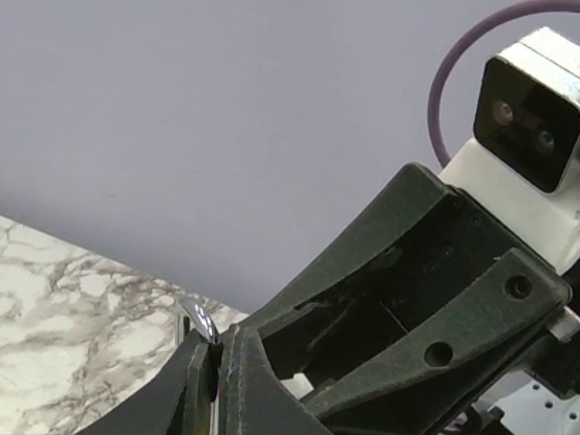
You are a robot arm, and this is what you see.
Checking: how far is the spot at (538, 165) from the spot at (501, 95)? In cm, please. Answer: 2.7 centimeters
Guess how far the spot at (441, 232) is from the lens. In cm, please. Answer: 21.1 centimeters
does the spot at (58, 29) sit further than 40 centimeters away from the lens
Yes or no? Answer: yes
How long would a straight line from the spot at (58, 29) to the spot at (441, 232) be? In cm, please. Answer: 69.1 centimeters
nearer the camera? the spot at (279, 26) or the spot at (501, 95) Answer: the spot at (501, 95)
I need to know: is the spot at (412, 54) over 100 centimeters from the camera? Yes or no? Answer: no
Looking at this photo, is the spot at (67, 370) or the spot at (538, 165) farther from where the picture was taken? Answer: the spot at (67, 370)
